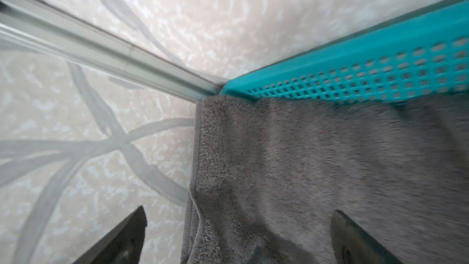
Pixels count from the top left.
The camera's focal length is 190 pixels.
The gripper's remaining advance to be level with the dark grey towel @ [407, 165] is 2.6 inches.
Measured at the fingertips, my distance to the teal basket @ [441, 51] is 7.2 inches.
The lateral move that lines the hand up with the dark grey towel is 5.9 inches right.
